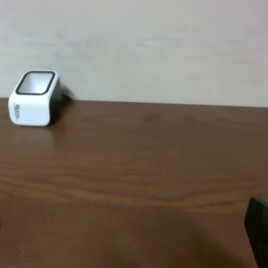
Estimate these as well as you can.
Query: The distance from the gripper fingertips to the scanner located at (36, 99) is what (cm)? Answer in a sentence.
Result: The distance separating the scanner located at (36, 99) from the fingertips is 42.7 cm.
